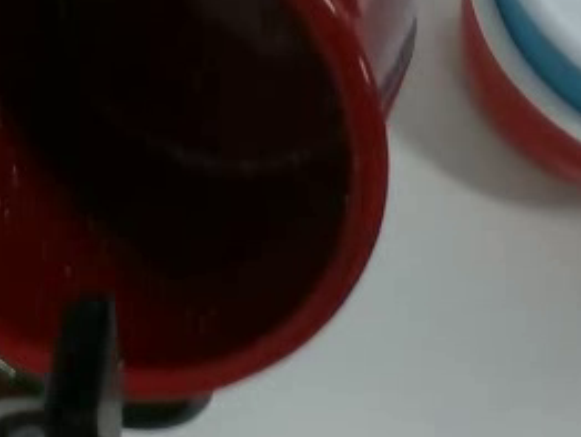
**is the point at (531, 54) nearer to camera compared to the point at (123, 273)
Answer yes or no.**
No

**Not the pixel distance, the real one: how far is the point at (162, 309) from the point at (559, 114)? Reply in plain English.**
From the point at (162, 309) to the point at (559, 114) it is 9.2 inches.

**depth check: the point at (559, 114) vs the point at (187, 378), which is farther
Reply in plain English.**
Comparing the point at (187, 378) and the point at (559, 114), the more distant object is the point at (559, 114).

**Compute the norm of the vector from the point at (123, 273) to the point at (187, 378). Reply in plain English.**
The point at (123, 273) and the point at (187, 378) are 1.6 inches apart.

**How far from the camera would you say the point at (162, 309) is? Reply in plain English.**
The range from the camera to the point at (162, 309) is 11.1 inches.

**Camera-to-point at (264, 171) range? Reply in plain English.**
The photo places the point at (264, 171) at a depth of 12.4 inches.

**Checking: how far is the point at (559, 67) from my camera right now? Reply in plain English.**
Seen from the camera, the point at (559, 67) lies at a depth of 18.2 inches.

